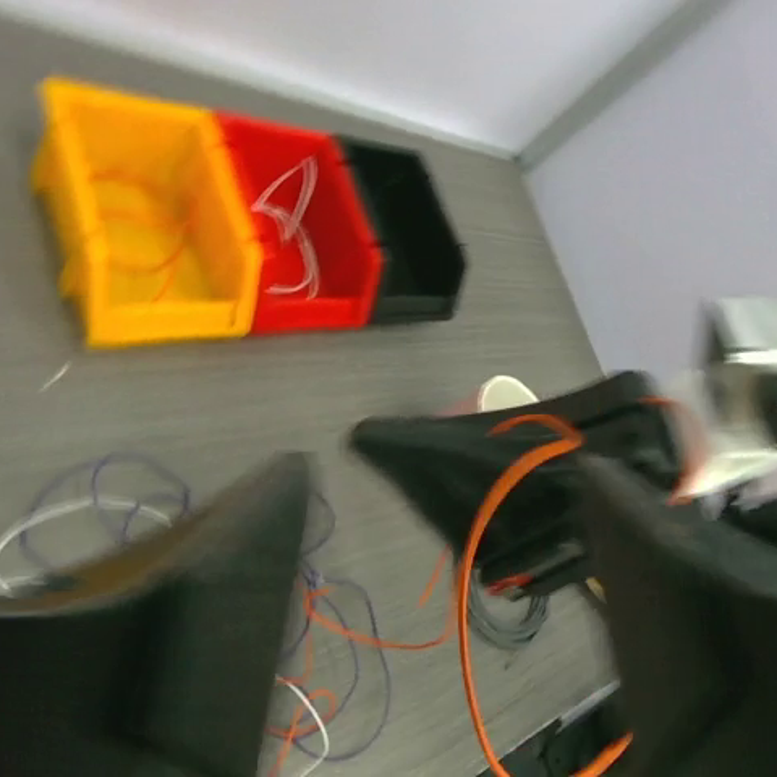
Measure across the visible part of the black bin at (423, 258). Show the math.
Actual size ~ 18.3 cm
Edge pixels: (391, 146), (422, 320)
Size in pixels = sqrt((422 - 391)**2 + (320 - 146)**2) = 177 px
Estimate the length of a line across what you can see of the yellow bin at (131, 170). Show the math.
Actual size ~ 18.5 cm
Edge pixels: (114, 92), (178, 339)
Size in pixels = sqrt((178 - 114)**2 + (339 - 92)**2) = 255 px
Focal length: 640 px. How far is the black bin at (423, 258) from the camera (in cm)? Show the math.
Depth = focal length * actual size / size in pixels = 640 * 18.3 / 177 = 66.2 cm
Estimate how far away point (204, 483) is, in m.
0.468
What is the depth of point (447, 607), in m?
0.564
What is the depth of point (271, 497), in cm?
11.4
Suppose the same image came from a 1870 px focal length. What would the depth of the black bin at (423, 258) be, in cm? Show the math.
Depth = focal length * actual size / size in pixels = 1870 * 18.3 / 177 = 193.3 cm
